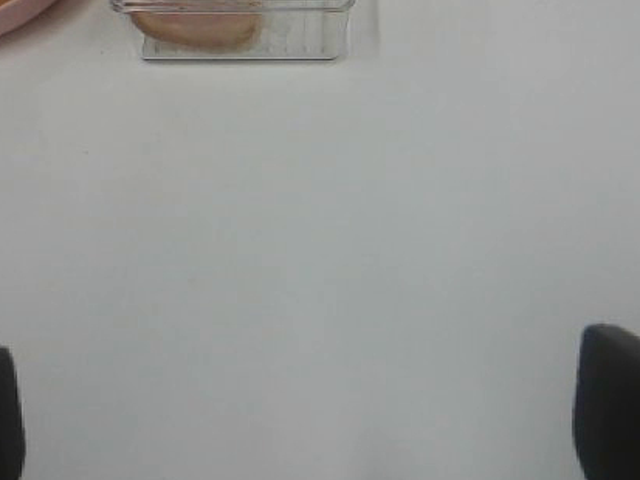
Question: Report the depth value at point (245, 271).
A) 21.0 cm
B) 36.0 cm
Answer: B)

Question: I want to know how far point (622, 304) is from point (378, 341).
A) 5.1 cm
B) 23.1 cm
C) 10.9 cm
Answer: C)

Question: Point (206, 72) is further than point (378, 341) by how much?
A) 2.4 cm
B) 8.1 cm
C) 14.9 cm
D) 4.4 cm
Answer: B)

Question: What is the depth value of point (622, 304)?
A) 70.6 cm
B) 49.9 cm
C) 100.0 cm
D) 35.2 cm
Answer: D)

